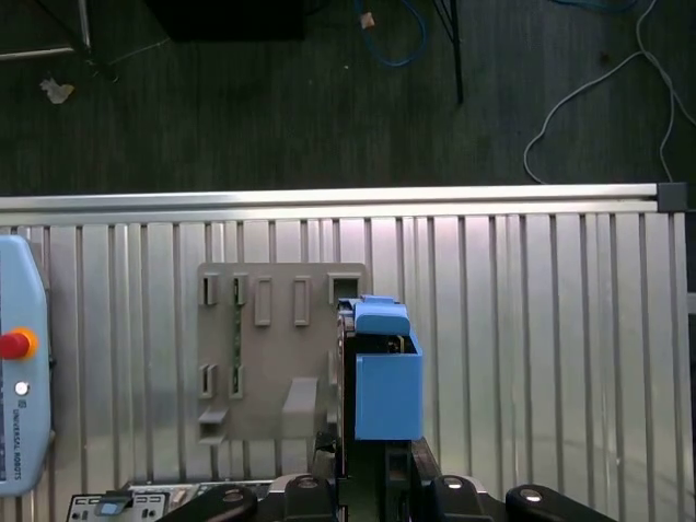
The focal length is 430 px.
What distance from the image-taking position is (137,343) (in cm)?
52.9

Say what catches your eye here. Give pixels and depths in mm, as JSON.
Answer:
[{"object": "teach pendant", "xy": [14, 371], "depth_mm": 480}, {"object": "grey fixture plate", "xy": [273, 360], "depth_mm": 526}]

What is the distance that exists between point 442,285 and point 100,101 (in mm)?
1324

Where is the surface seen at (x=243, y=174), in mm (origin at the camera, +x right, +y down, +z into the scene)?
(-330, -273, 1369)

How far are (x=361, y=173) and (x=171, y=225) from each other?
92.0 centimetres

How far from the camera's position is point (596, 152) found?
55.89 inches

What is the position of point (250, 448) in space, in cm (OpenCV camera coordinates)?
(-12.2, 23.2, 53.2)

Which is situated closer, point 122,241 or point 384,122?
point 122,241

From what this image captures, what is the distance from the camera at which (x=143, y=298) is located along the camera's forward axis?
1.743 ft

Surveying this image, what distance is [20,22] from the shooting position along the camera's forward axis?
1.355 meters

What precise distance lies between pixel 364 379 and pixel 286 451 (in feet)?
1.535

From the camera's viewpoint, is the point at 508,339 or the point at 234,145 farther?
the point at 234,145

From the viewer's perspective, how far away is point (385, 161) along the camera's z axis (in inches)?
54.63

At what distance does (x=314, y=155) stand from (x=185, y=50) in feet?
1.748

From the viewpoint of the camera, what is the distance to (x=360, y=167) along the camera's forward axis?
1.384 metres

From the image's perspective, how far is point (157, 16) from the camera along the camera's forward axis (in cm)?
127.4

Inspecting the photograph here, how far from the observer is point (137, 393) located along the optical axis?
528mm
